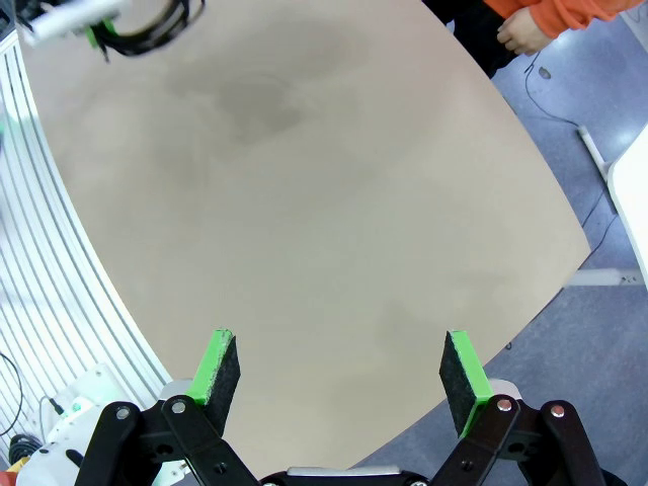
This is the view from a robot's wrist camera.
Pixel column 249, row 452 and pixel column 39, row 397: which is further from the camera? pixel column 39, row 397
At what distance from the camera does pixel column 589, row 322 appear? 142.9 cm
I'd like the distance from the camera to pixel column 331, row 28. 46.0 cm
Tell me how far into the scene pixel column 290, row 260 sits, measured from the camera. 42.8 cm
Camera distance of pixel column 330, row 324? 42.8 cm
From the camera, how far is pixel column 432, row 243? 45.1 cm
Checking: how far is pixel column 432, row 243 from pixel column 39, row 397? 72.5 cm
